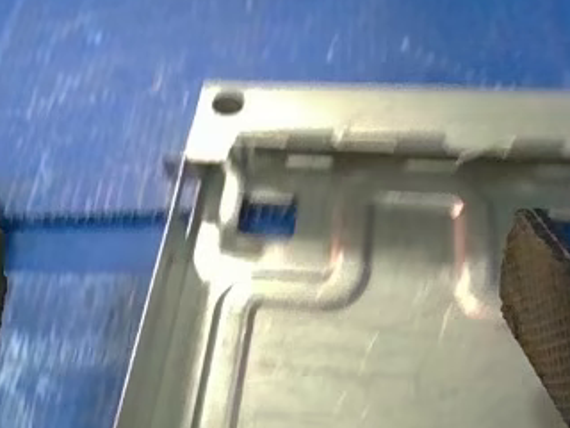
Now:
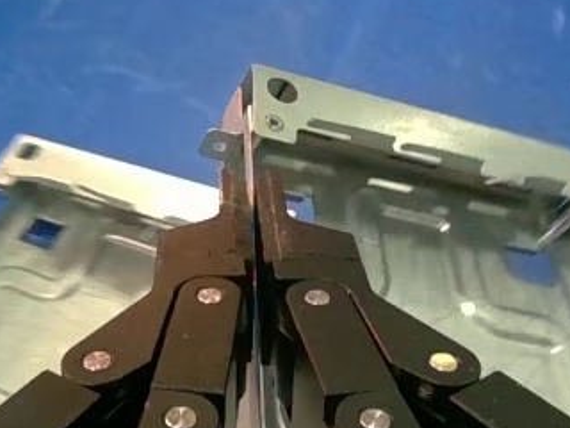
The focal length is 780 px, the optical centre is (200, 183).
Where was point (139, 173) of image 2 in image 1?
out of view
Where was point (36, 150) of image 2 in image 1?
out of view
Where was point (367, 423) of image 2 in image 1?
on the gripper
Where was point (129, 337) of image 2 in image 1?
on the gripper
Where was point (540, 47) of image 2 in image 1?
out of view
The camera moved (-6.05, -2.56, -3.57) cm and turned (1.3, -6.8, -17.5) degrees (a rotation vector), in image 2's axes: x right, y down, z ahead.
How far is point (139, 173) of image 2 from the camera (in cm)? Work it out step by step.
Match in image 1: out of view, so can't triangulate
Depth ≈ 25.2 cm
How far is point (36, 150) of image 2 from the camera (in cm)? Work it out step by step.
Match in image 1: out of view, so can't triangulate
Depth ≈ 27.2 cm
